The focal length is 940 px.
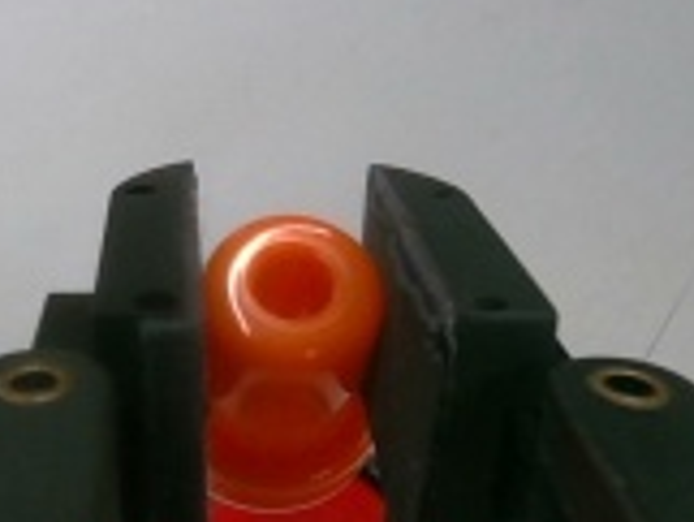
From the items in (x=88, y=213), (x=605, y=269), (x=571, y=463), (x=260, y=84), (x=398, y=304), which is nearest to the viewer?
(x=571, y=463)

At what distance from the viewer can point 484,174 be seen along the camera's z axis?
246 millimetres

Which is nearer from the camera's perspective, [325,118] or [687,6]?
[325,118]

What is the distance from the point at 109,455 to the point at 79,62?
19.9cm

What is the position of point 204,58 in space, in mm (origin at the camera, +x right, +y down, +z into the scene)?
(-40, -55, 258)

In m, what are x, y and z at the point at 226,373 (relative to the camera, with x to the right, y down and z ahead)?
(-0.013, 0.012, 0.098)

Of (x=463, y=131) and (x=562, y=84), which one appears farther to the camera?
(x=562, y=84)

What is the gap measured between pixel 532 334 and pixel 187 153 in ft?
0.530

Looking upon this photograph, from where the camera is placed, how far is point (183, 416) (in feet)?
0.255

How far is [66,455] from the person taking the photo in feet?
0.208

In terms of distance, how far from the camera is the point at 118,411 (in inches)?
3.03

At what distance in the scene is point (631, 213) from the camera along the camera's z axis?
0.810 feet

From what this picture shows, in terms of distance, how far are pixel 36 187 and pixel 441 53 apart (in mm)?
127

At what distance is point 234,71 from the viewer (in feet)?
0.841

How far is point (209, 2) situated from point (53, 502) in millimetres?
237

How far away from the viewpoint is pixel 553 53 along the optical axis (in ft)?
0.955

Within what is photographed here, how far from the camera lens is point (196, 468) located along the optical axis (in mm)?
79
